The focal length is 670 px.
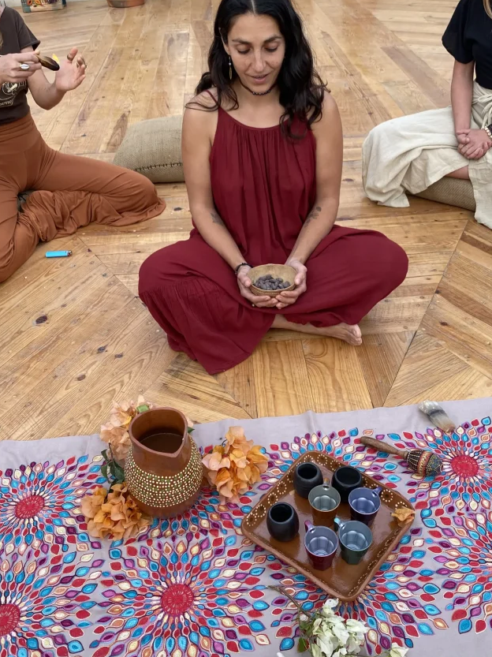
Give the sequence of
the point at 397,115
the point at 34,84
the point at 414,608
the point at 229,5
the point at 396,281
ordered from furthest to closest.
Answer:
1. the point at 397,115
2. the point at 34,84
3. the point at 396,281
4. the point at 229,5
5. the point at 414,608

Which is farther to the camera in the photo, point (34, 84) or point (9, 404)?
point (34, 84)

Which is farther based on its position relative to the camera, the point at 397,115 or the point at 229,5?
the point at 397,115

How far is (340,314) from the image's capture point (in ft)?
7.24

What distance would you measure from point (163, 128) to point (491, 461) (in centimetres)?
225

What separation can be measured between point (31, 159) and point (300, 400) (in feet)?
5.21

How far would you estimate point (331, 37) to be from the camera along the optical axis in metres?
5.24

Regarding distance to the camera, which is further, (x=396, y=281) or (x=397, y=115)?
(x=397, y=115)

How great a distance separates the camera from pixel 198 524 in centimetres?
169

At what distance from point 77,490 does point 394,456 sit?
85 cm

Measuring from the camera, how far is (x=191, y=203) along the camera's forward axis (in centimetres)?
226

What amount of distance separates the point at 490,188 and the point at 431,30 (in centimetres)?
315

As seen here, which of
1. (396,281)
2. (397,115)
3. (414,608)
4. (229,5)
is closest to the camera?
(414,608)

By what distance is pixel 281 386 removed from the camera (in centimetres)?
209

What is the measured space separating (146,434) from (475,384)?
1037mm

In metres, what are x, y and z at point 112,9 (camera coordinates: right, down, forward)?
(-1.31, -3.13, 6.46)

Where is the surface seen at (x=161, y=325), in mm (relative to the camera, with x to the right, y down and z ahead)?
(-279, -11, 2216)

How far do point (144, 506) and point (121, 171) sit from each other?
1.80 metres

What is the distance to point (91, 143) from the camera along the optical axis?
369 cm

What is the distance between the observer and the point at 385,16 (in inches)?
227

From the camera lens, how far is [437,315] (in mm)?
2356

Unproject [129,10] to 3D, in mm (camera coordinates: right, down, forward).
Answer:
(-1123, -3069, 6355)

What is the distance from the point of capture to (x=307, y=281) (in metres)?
2.19
